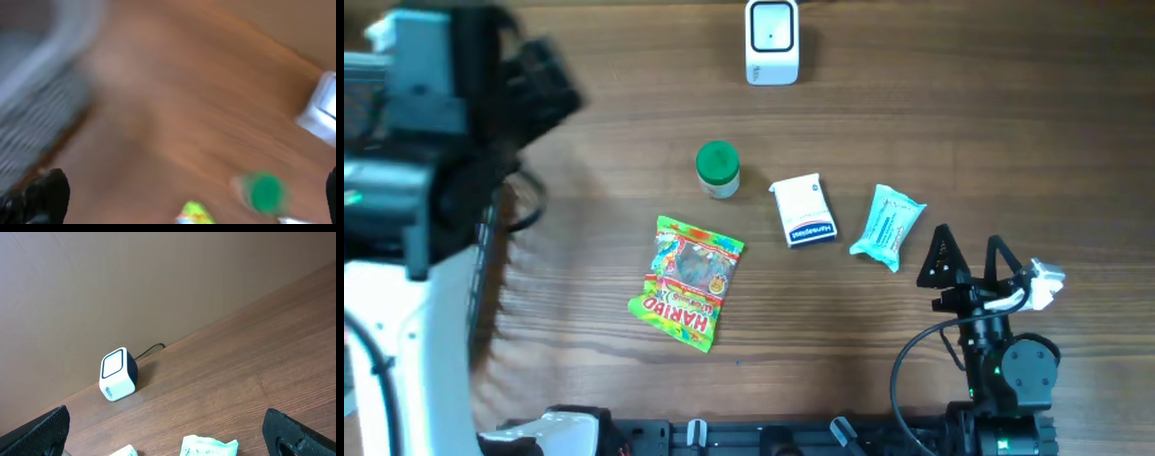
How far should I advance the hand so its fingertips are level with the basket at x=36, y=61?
about 12.8cm
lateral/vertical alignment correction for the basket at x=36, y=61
13.7cm left and 0.3cm up
